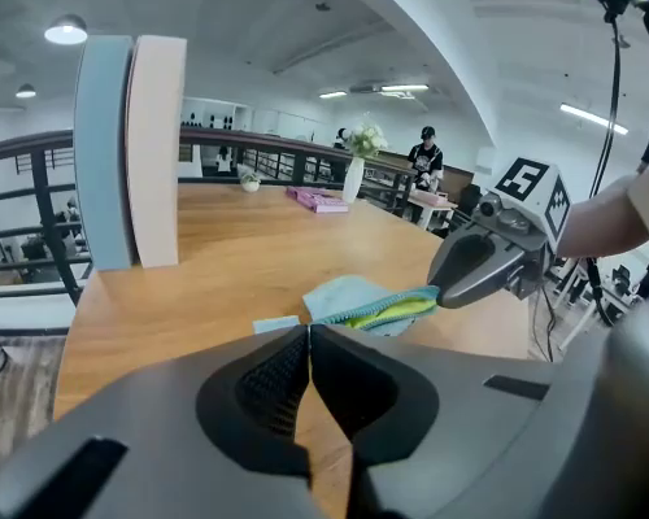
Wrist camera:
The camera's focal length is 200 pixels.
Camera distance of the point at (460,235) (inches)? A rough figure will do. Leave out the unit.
9

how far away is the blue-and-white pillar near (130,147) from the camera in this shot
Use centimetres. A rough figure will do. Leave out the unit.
14

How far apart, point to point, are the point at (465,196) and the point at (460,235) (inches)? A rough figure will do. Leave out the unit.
201

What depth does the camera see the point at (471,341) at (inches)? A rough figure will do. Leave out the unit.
11

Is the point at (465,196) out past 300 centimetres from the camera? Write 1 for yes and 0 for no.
1

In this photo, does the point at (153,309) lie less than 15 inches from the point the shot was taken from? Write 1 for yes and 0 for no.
1

